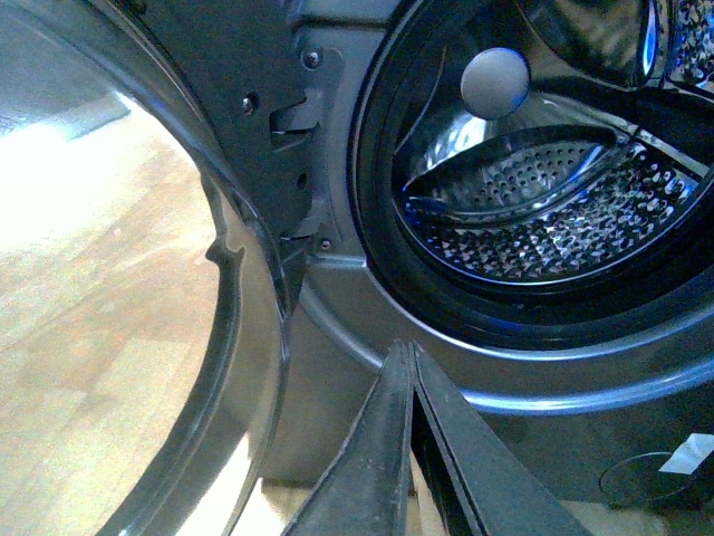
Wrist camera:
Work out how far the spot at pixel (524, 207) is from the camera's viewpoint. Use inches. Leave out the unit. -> 33.0
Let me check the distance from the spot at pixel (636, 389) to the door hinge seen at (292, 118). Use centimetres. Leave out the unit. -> 43.0
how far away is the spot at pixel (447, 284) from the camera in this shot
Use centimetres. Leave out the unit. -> 45.1
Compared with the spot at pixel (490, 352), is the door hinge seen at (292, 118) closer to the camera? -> yep
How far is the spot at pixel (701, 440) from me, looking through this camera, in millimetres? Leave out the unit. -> 492
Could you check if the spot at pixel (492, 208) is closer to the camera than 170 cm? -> yep
